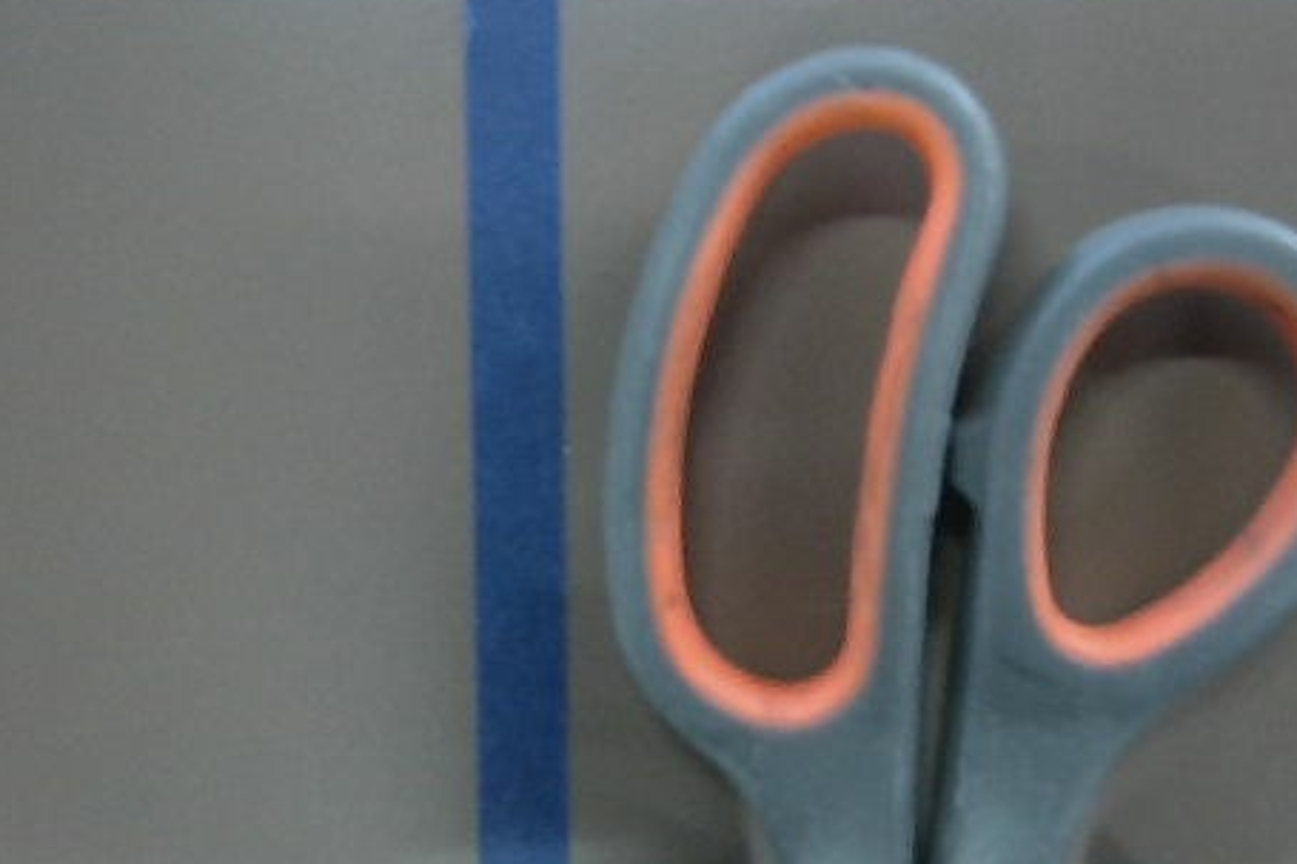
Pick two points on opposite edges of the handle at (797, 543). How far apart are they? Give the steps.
True size ~ 3.5 cm
Opposite edges: (607, 519), (926, 560)
Size in pixels = sqrt((926 - 607)**2 + (560 - 519)**2) = 322 px
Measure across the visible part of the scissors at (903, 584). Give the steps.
True size ~ 6.7 cm
Opposite edges: (612, 402), (1139, 732)
Size in pixels = sqrt((1139 - 612)**2 + (732 - 402)**2) = 622 px
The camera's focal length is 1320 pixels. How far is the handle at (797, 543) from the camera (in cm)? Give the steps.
Depth = focal length * true size / size in pixels = 1320 * 3.5 / 322 = 14.3 cm
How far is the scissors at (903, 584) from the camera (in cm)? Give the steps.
Depth = focal length * true size / size in pixels = 1320 * 6.7 / 622 = 14.2 cm
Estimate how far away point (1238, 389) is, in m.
0.14
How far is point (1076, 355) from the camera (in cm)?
14.1
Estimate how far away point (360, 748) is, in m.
0.15
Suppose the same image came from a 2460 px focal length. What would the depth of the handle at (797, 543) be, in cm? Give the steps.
Depth = focal length * true size / size in pixels = 2460 * 3.5 / 322 = 26.7 cm
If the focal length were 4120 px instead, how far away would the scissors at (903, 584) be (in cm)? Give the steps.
Depth = focal length * true size / size in pixels = 4120 * 6.7 / 622 = 44.4 cm
